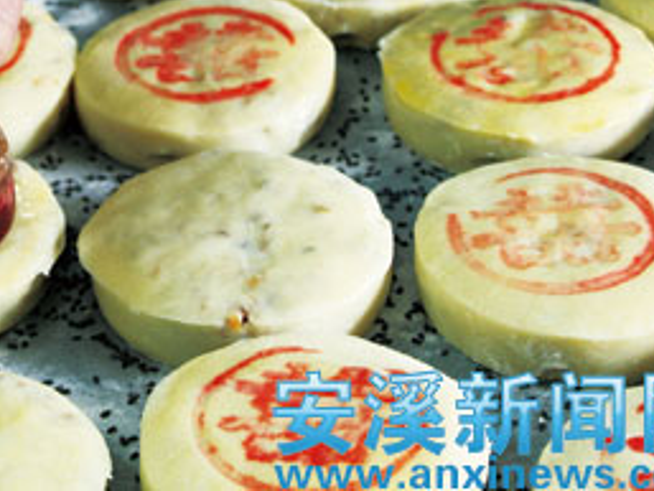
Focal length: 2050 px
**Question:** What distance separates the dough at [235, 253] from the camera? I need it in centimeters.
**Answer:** 54.4 cm

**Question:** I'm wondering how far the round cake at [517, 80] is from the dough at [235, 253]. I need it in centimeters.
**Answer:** 11.1 cm

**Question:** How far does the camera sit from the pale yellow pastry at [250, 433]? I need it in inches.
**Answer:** 19.3 in

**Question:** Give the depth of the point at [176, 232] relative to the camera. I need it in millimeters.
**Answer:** 553 mm

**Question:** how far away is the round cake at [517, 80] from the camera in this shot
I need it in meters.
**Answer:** 0.597 m

